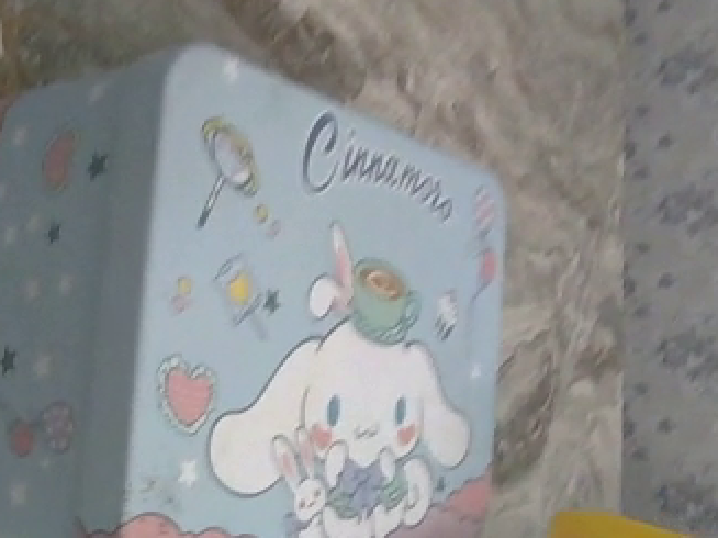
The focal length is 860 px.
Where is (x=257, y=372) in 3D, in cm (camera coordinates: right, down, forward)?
(-2.5, 2.5, 21.1)

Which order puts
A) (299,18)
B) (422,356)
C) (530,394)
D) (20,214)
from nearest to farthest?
(20,214)
(422,356)
(299,18)
(530,394)

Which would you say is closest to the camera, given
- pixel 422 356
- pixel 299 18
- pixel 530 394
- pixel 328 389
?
pixel 328 389

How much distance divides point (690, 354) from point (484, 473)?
17.64 inches

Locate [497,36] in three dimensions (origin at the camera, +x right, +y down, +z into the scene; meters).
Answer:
(0.081, -0.139, 0.523)

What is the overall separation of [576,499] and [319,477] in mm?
435

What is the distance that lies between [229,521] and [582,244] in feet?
1.606

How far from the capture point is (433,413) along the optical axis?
28.4cm

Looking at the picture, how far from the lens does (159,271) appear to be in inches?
7.13

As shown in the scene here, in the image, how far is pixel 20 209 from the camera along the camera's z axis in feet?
0.689

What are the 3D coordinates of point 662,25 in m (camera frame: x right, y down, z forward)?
(0.249, -0.203, 0.748)

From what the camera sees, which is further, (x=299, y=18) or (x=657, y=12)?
(x=657, y=12)

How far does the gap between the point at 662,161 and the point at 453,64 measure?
12.85 inches

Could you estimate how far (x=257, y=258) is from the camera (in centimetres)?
21.0

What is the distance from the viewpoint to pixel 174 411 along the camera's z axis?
0.186 metres

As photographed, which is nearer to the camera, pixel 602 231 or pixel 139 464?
pixel 139 464

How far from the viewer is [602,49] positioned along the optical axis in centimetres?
69.1

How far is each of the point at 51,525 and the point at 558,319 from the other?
1.517 feet

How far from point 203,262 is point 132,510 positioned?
0.056 meters

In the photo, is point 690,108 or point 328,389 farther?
point 690,108

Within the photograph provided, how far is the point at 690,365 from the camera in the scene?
709mm

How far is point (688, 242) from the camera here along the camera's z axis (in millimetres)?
720

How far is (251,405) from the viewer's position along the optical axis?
209 mm
